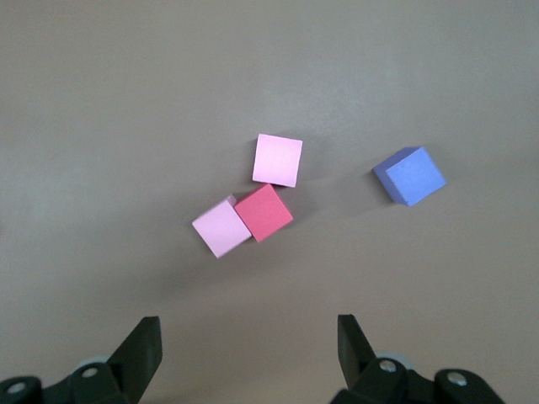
### Fingertips to the red block at pixel [263, 210]: how far?
[a] 148 millimeters
[b] 540 millimeters
[c] 78 millimeters
[d] 283 millimeters
d

### Fingertips to the purple block at pixel [408, 174]: how far?
[a] 347 millimeters
[b] 104 millimeters
[c] 190 millimeters
a

### Fingertips to the pink block at pixel [278, 153]: how far?
[a] 457 millimeters
[b] 1090 millimeters
[c] 706 millimeters
[d] 295 millimeters
d

